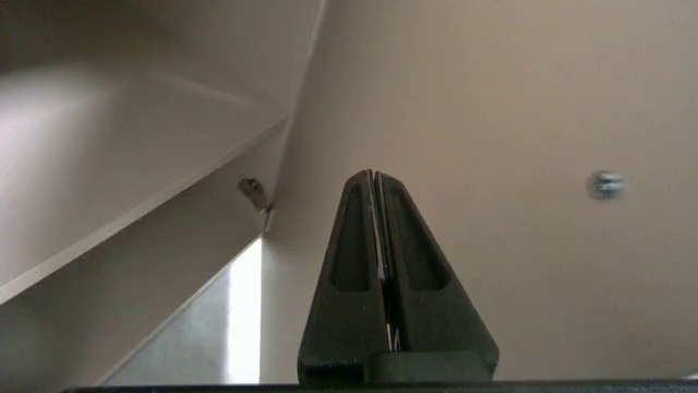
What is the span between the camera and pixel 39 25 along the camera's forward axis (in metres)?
0.42

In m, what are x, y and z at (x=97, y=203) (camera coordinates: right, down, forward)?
(-0.218, 0.003, 0.304)

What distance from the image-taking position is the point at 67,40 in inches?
16.57

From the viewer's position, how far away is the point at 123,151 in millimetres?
349

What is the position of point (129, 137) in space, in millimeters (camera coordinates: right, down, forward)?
(-225, -65, 361)

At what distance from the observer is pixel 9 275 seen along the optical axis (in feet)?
0.80

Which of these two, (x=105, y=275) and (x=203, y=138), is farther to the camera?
(x=105, y=275)

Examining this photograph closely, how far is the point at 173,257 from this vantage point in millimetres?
585

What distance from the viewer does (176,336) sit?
62.6 cm

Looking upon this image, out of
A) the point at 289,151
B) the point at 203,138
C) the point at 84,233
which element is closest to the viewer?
the point at 84,233

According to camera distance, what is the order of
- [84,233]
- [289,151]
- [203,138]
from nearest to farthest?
[84,233] < [203,138] < [289,151]

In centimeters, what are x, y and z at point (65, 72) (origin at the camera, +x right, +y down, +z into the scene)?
(-31.2, -14.0, 38.7)

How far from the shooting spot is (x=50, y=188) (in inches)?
11.66

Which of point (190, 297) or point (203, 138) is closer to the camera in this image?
point (203, 138)

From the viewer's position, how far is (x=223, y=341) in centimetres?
66.4

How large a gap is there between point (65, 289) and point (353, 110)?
468 mm

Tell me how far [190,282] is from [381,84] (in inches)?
17.15

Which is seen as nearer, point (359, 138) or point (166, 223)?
point (359, 138)

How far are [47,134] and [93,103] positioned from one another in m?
0.06

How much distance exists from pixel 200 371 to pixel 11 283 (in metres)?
0.45

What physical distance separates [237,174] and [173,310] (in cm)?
23.4

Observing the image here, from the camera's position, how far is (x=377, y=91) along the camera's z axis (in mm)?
393

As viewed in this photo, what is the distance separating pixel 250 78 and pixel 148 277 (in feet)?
1.14
